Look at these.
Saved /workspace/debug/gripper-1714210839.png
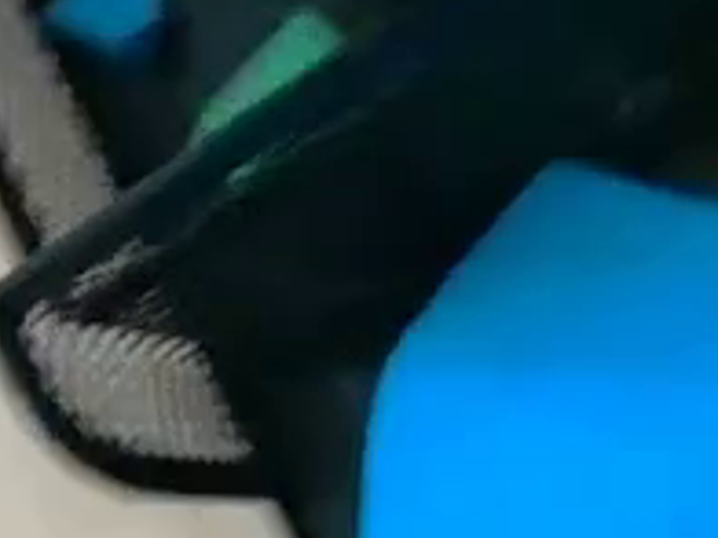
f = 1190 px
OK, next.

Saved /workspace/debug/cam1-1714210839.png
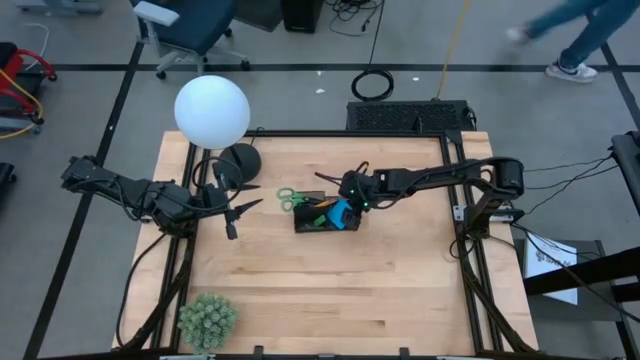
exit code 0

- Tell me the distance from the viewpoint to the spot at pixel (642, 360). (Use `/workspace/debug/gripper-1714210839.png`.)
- 13.1 centimeters
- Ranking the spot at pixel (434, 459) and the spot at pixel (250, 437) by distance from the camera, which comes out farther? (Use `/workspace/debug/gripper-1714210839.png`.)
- the spot at pixel (250, 437)
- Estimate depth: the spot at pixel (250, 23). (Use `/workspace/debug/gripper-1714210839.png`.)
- 18.9 centimeters
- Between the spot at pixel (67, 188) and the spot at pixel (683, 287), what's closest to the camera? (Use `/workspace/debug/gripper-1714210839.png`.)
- the spot at pixel (683, 287)
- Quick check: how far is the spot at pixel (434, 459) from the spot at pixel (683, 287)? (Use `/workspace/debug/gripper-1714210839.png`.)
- 3.6 centimeters
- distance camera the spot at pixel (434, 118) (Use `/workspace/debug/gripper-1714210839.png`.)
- 14.0 centimeters
